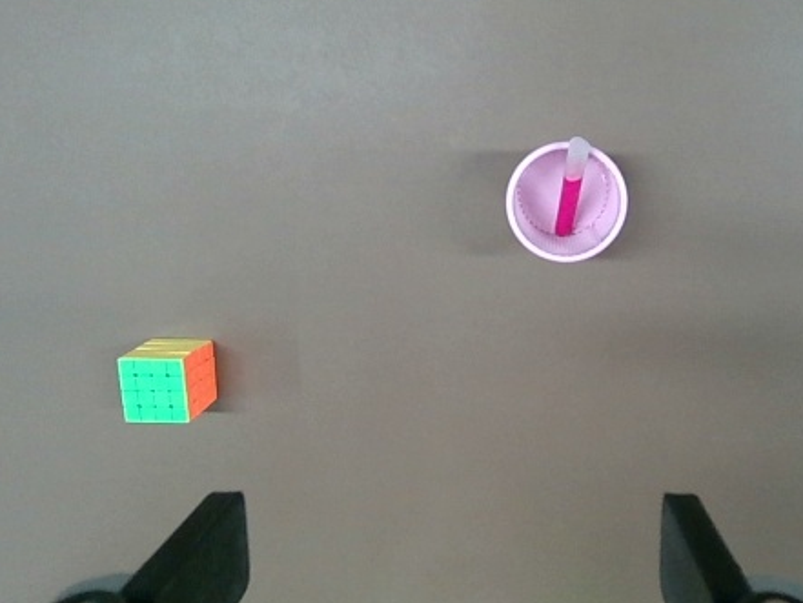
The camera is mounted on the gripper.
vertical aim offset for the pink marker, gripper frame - up 0.119 meters
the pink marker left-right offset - right 0.068 meters
